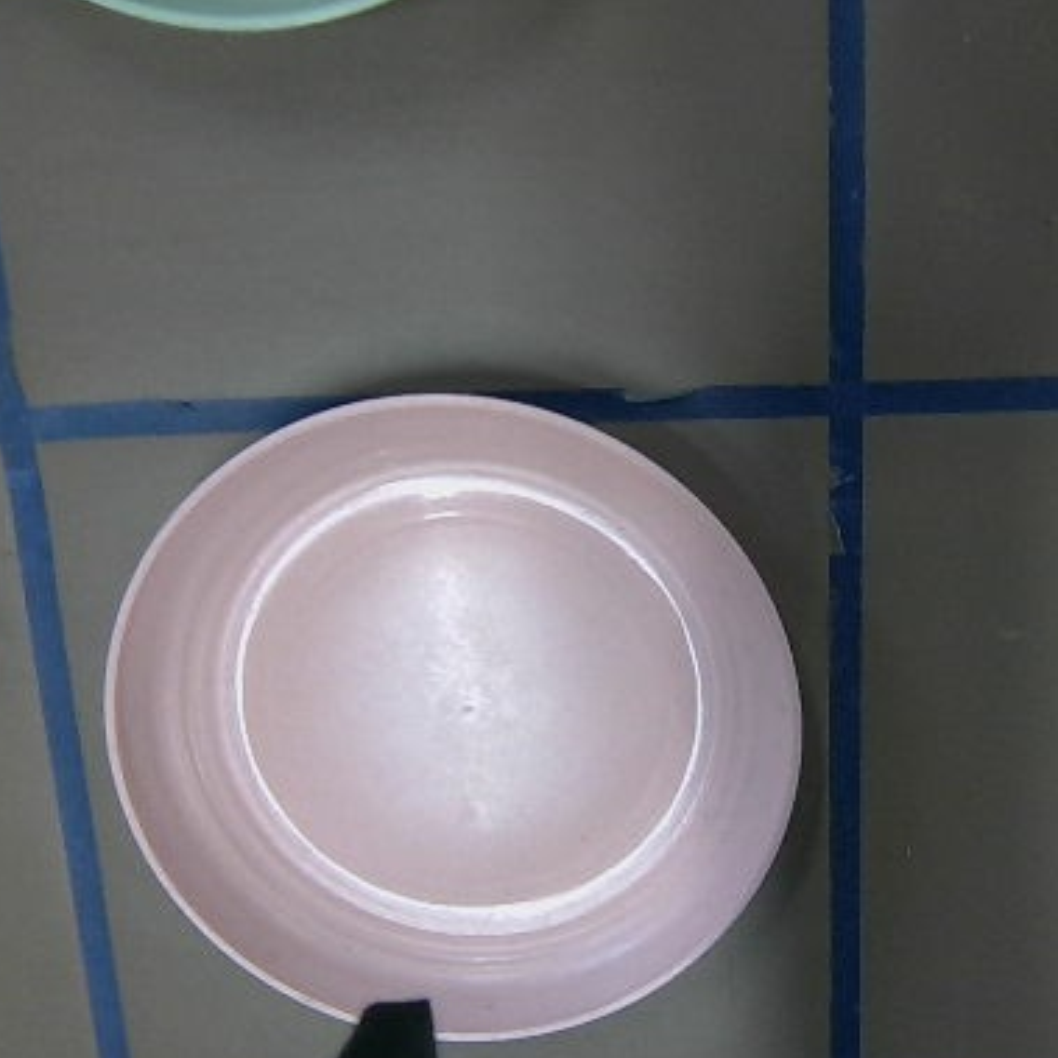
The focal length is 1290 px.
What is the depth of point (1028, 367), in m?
0.38
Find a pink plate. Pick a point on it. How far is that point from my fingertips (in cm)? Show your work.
Where the fingertips would meet: pixel (822, 1024), depth ≈ 16.0 cm
Pink plate: pixel (456, 710), depth ≈ 40.3 cm
Forward = object depth - fingertip depth = 40.3 - 16.0 = 24.3 cm
Right of the fingertips ≈ -9.5 cm
Down from the fingertips ≈ -1.1 cm
Distance = √(forward² + right² + down²) = √(24.3² + (-9.5)² + (-1.1)²) = 26.1 cm
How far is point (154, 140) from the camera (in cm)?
35.9
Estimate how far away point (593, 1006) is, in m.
0.41
